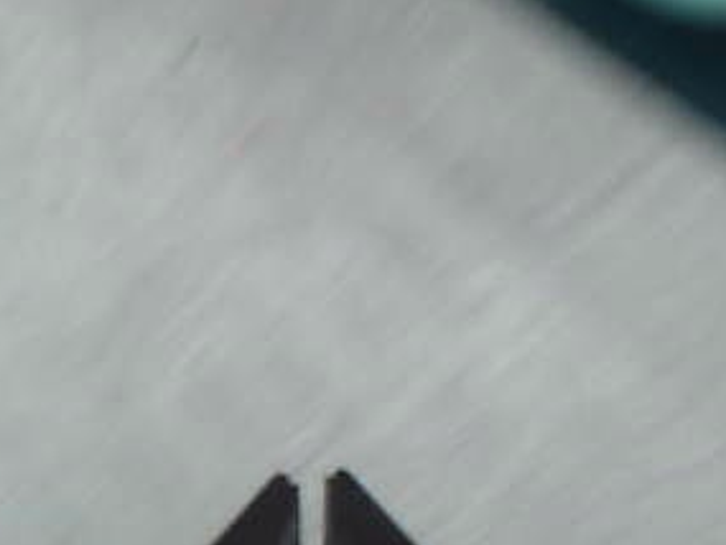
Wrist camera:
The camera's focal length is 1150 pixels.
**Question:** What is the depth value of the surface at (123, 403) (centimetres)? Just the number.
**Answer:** 34.0

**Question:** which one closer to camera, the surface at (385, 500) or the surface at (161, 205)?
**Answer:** surface at (385, 500)

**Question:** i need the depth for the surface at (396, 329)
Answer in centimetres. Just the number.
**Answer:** 33.4

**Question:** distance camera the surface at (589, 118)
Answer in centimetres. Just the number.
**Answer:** 35.0

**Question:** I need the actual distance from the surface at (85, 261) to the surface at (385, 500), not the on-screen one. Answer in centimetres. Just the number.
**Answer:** 12.5

